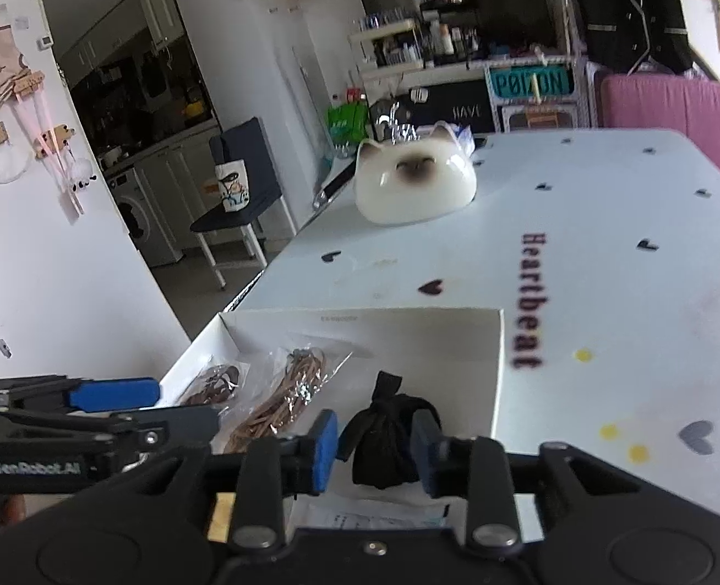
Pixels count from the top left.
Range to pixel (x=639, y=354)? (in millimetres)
268 millimetres
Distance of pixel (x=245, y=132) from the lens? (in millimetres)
1869 millimetres
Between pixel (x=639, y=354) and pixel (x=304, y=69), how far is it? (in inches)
91.8 inches
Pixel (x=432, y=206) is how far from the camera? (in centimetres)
55.0 centimetres
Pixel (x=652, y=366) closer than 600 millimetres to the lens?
yes
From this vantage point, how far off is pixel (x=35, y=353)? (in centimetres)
92.1 centimetres
